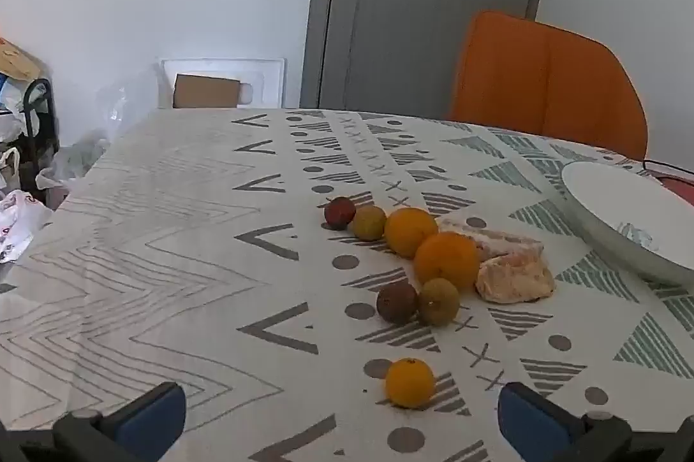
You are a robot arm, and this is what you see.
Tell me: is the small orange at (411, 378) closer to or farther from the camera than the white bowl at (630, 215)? Closer.
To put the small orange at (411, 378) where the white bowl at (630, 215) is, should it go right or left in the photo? Right.
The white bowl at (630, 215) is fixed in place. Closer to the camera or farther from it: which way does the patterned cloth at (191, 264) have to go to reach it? Farther.
